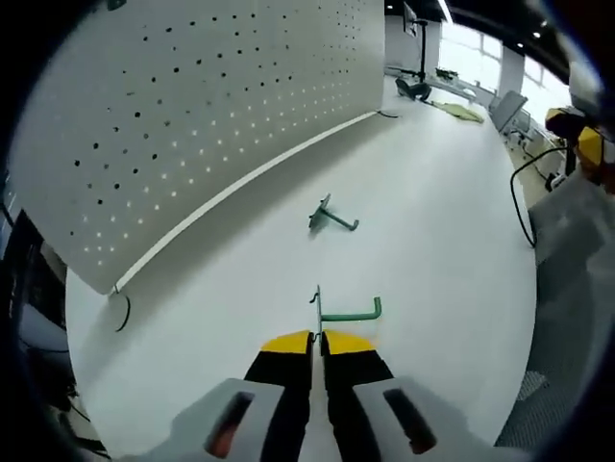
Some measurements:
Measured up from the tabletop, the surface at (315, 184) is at 0.0 inches.
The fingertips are 1.2 inches off the tabletop.
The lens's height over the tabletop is 6.2 inches.
